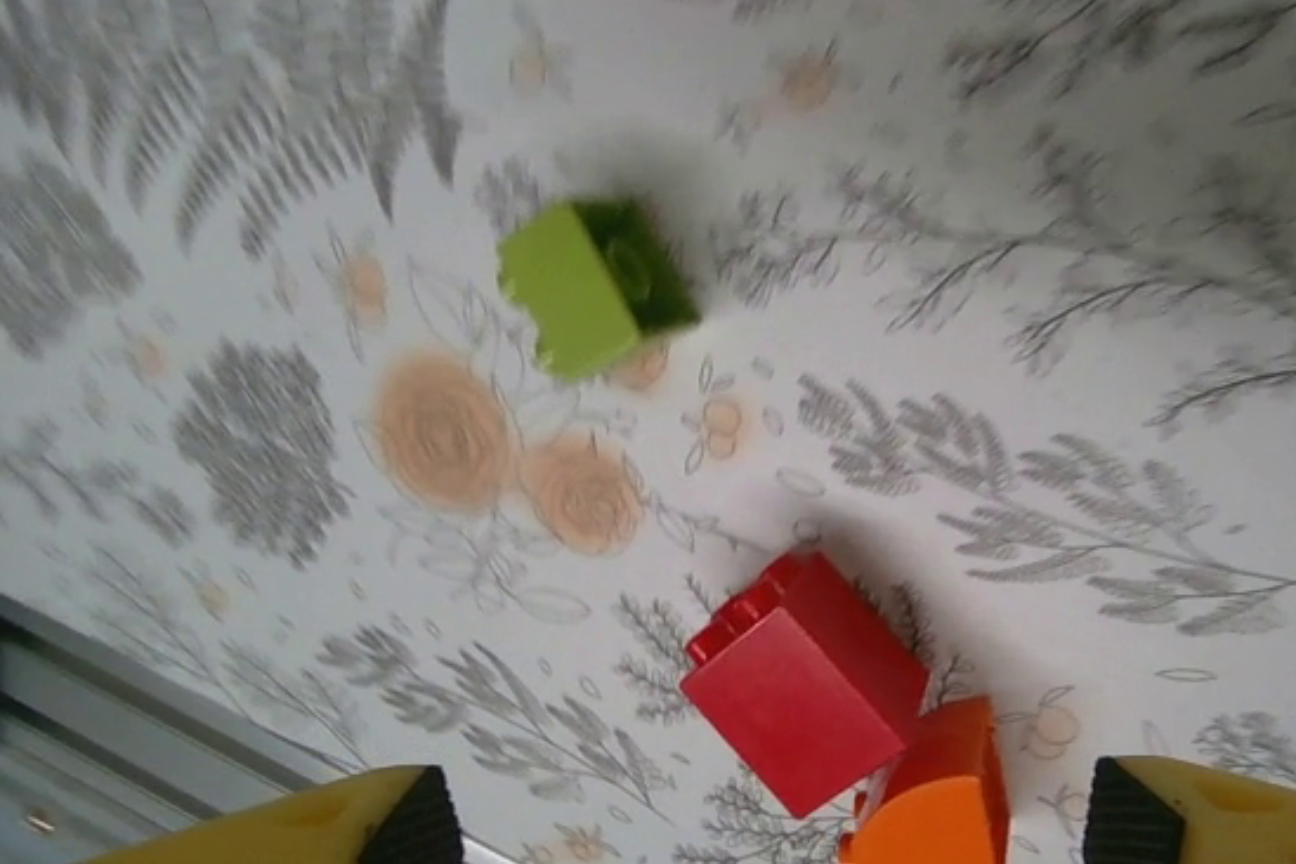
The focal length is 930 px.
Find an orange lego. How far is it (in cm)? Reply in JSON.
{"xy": [926, 848], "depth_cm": 18.4}
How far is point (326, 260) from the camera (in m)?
0.230
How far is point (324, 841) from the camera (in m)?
0.072
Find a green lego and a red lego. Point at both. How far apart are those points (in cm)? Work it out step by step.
Green lego: pixel (591, 270), depth ≈ 17.6 cm
Red lego: pixel (806, 678), depth ≈ 18.2 cm
Offset across the image ≈ 8.9 cm
Depth offset = 18.2 − 17.6 = 0.6 cm
Total distance = √(offset across the image² + depth offset²) = √(8.9² + 0.6²) = 8.9 cm
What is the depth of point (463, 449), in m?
0.232
